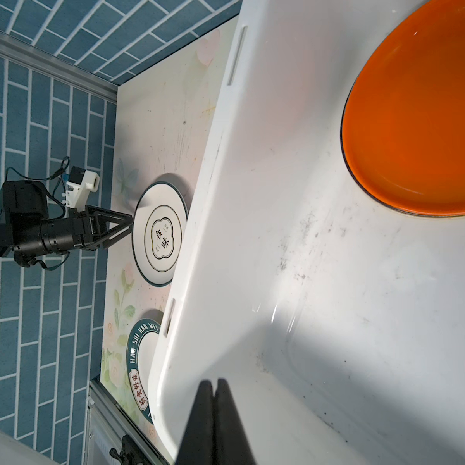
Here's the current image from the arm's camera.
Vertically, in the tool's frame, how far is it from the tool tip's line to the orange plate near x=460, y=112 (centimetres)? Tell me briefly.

Looks like 8 centimetres up.

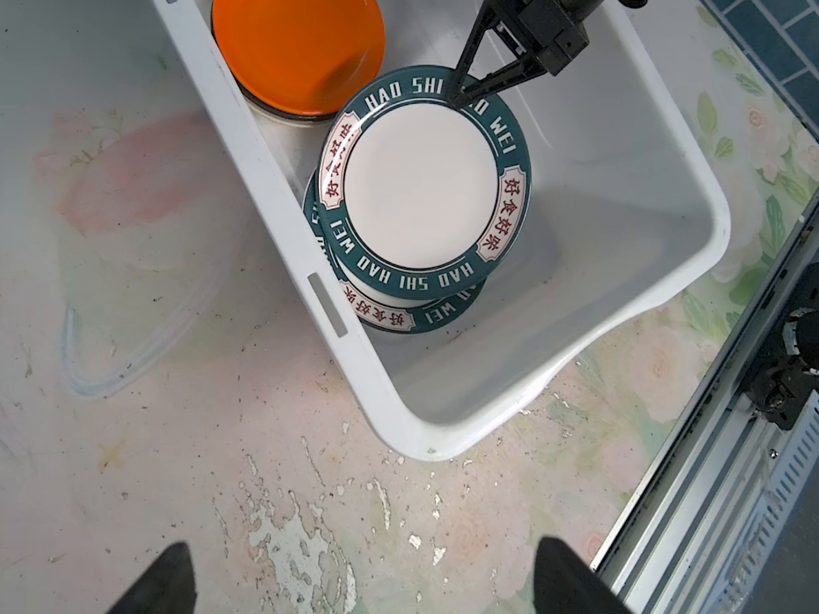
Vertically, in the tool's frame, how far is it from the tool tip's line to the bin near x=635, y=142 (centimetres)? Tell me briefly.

Looks like 2 centimetres up.

